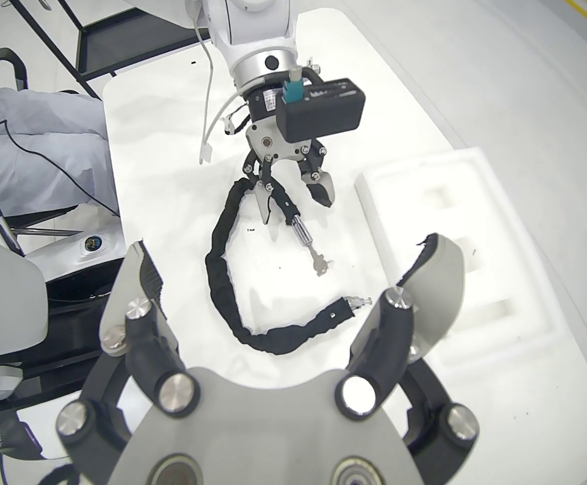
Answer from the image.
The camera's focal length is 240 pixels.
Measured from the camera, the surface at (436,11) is 135.6 cm away.
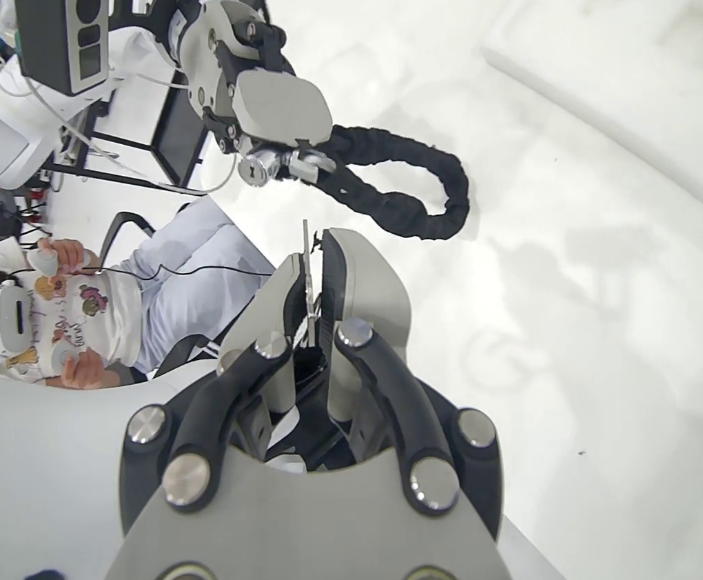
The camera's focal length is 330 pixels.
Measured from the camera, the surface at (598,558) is 34.5 cm away.
